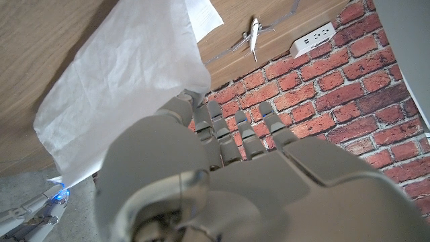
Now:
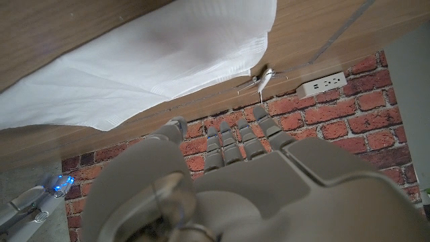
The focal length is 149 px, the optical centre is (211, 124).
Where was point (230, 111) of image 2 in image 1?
[230, 84]
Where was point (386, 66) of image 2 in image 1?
[374, 9]
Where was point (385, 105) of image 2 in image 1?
[377, 47]
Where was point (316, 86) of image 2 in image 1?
[306, 41]
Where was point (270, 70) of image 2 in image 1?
[256, 21]
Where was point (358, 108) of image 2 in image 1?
[351, 56]
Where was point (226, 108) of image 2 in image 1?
[226, 80]
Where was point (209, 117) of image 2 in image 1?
[212, 92]
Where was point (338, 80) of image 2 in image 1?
[327, 30]
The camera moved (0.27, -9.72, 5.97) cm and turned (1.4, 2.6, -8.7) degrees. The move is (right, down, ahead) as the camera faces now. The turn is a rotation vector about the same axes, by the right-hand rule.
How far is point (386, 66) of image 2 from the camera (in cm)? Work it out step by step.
Match in image 1: (374, 9)
Lens distortion: small, but non-square pixels can throw off triangulation
Estimated depth ≈ 57.8 cm
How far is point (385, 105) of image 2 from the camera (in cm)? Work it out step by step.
Match in image 1: (377, 47)
Lens distortion: small, but non-square pixels can throw off triangulation
Estimated depth ≈ 57.3 cm
